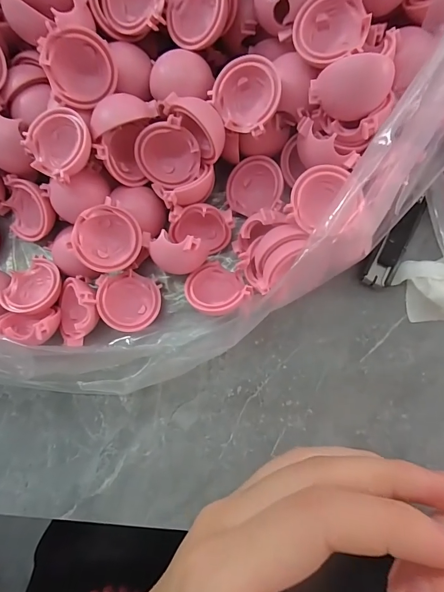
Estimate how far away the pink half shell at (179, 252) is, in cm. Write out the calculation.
Edges: (148, 251), (209, 251)
Real span ≈ 2.9 cm
Span in pixels = 209 - 148 = 61 px
Focal length ≈ 360 px
Distance from the camera = focal length × real span / span in pixels = 360 × 2.9 / 61 = 17.1 cm
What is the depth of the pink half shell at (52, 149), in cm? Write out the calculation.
Edges: (59, 107), (59, 182)
Real span ≈ 3.3 cm
Span in pixels = 182 - 107 = 75 px
Distance from the camera = focal length × real span / span in pixels = 360 × 3.3 / 75 = 15.8 cm
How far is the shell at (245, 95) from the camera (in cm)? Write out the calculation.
Edges: (253, 54), (253, 135)
Real span ≈ 3.5 cm
Span in pixels = 135 - 54 = 81 px
Distance from the camera = focal length × real span / span in pixels = 360 × 3.5 / 81 = 15.6 cm
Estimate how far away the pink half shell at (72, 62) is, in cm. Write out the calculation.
Edges: (77, 25), (77, 109)
Real span ≈ 3.6 cm
Span in pixels = 109 - 25 = 84 px
Distance from the camera = focal length × real span / span in pixels = 360 × 3.6 / 84 = 15.4 cm
